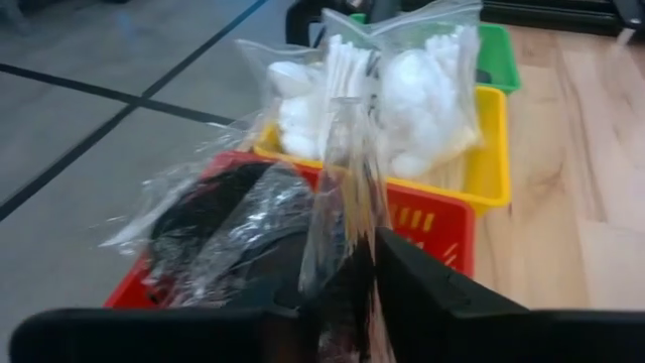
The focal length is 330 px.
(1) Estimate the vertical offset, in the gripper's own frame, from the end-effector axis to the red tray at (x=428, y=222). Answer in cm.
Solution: In the gripper's frame, the vertical correction needed to align with the red tray at (x=428, y=222) is 2.8 centimetres down.
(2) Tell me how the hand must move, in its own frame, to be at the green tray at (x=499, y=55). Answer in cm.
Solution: The gripper should go 14.6 centimetres to the right, 6.5 centimetres up and 21.6 centimetres forward.
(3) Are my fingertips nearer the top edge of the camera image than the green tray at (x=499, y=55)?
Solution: No.
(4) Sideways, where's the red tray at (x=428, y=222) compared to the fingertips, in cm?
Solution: Looks like 4.9 centimetres to the right.
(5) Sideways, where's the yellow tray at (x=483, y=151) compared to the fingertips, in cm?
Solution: Looks like 9.7 centimetres to the right.
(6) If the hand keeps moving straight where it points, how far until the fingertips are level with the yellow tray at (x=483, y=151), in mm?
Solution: The yellow tray at (x=483, y=151) is 118 millimetres ahead.
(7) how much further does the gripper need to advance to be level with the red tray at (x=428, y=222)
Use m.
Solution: About 0.071 metres along the axis.
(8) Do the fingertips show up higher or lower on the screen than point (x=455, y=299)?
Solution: In the 2D image, the fingertips appear higher than point (x=455, y=299).
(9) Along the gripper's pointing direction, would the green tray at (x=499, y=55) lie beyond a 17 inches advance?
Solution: no
